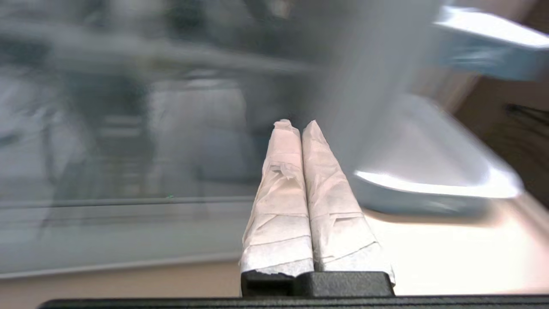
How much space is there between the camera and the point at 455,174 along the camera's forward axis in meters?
0.57

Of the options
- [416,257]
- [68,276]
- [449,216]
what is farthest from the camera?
[449,216]

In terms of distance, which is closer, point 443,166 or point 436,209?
point 436,209

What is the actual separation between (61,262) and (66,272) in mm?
13

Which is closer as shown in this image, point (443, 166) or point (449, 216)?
point (449, 216)

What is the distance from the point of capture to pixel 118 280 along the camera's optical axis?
282 mm

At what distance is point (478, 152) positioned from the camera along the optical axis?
546 millimetres

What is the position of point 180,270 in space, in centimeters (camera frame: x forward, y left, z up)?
(30.2, 10.3, -12.5)

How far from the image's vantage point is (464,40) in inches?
15.16

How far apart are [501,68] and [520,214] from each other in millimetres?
265

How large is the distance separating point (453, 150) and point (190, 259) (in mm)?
567

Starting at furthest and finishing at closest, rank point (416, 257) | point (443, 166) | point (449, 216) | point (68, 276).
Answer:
1. point (443, 166)
2. point (449, 216)
3. point (416, 257)
4. point (68, 276)

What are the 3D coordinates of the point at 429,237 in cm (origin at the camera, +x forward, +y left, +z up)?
(43.1, -24.0, -12.7)

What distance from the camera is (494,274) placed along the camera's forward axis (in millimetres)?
400

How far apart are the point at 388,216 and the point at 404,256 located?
7.1 cm

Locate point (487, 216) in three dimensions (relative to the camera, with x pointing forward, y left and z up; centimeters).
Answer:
(50.3, -38.7, -11.0)

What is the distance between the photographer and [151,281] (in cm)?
28.7

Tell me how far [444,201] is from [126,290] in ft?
1.52

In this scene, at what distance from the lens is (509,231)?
0.48 meters

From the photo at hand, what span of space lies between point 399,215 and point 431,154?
250 mm

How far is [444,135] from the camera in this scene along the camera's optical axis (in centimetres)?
62.3

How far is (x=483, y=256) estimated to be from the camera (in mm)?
422
